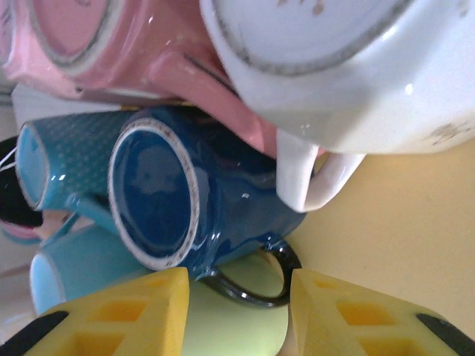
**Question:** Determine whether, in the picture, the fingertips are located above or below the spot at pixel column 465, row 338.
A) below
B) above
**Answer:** B

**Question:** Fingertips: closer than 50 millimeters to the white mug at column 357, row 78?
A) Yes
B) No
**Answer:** B

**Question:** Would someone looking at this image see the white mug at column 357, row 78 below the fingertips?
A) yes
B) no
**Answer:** B

